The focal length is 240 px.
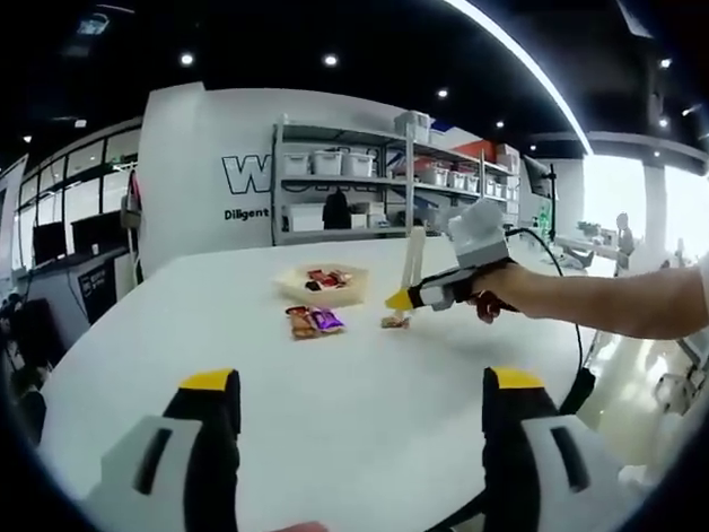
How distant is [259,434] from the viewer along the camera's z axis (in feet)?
0.510

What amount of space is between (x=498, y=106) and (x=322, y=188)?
10.781 ft

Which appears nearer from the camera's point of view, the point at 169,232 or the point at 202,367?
the point at 202,367

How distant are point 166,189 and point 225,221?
819 mm

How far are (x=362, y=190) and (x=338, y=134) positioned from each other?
81.4cm

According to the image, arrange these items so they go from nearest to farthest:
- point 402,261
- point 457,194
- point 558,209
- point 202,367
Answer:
point 202,367, point 402,261, point 457,194, point 558,209

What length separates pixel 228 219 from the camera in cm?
233.5

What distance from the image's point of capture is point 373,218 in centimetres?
271.3

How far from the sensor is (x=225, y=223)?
91.58 inches

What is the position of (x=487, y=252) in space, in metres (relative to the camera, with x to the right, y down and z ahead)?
(0.148, -0.015, 0.237)

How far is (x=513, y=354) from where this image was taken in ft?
0.838

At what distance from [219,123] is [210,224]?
3.803 ft

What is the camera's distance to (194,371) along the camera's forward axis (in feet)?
0.728

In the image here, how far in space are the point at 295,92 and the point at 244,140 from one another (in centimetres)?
91.1

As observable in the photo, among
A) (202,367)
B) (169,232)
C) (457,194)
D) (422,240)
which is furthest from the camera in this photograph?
(457,194)

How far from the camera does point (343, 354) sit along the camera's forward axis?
28.8 cm

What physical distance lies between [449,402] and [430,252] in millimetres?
845

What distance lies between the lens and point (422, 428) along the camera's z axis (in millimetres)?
166

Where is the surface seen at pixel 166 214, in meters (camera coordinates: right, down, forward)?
(-2.021, -0.557, 1.928)

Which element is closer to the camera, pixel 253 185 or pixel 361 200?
pixel 253 185

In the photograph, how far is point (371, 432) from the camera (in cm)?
16.7

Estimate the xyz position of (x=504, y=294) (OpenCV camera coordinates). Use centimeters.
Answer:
(17.3, 3.3, 23.5)

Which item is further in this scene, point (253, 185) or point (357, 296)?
point (253, 185)
